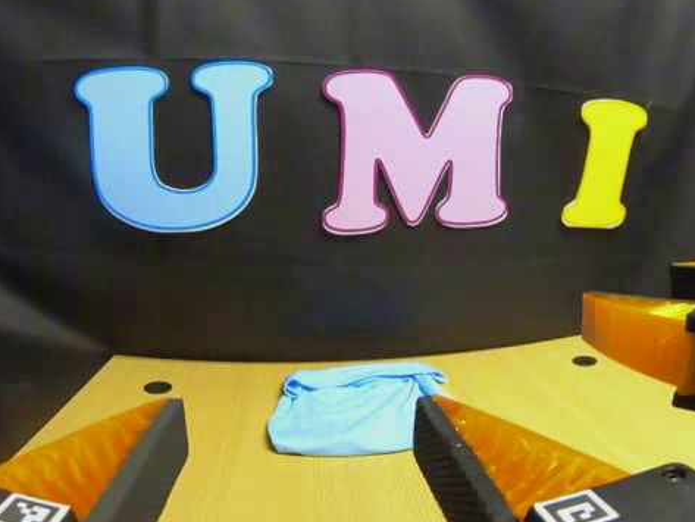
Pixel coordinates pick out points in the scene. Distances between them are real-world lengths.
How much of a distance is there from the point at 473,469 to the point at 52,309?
0.921 m

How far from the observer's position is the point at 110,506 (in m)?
0.082

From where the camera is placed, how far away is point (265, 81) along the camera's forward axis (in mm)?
707

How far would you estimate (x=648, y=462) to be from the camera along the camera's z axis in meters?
0.525

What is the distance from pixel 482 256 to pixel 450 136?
26.5cm

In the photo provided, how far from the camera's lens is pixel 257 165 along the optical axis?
2.449ft

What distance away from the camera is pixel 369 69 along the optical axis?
73.0 cm

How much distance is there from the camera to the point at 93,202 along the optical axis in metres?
0.721

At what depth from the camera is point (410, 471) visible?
1.998 ft

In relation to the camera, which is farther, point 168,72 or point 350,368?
point 350,368

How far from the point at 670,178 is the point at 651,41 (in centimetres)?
35.1

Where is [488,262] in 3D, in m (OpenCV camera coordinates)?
(0.270, 0.009, 0.885)

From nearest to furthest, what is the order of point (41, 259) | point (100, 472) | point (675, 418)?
point (100, 472)
point (675, 418)
point (41, 259)

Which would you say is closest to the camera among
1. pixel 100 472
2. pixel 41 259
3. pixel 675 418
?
pixel 100 472

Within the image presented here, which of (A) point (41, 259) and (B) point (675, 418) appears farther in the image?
(A) point (41, 259)

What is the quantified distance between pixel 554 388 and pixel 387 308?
0.365 metres

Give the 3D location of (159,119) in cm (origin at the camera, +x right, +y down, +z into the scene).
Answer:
(-30.4, -25.3, 69.3)

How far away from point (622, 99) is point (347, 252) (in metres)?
0.671

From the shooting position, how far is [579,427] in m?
0.647

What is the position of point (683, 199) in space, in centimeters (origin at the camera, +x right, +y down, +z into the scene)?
(79.7, -12.6, 90.1)

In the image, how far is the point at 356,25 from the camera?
706 mm

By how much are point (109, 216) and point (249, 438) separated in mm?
474
